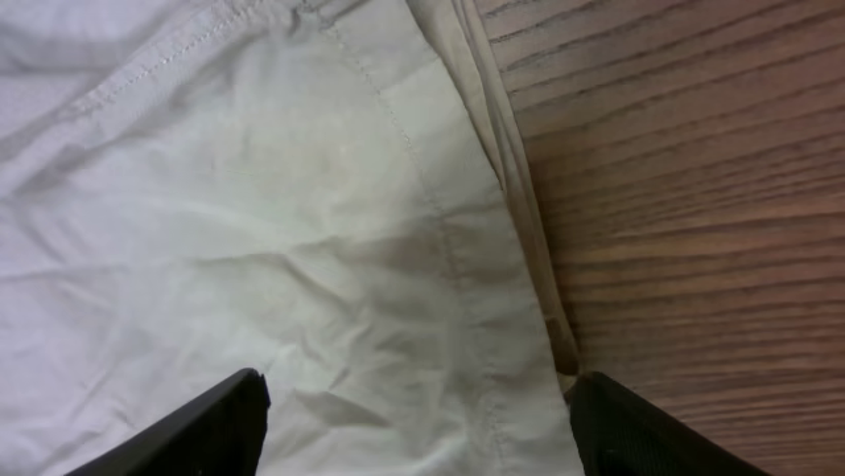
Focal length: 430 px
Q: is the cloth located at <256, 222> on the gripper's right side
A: No.
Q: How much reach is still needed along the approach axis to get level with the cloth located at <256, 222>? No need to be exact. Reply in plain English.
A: In the pointing direction, the distance still to close between the jaws and the cloth located at <256, 222> is 12 centimeters.
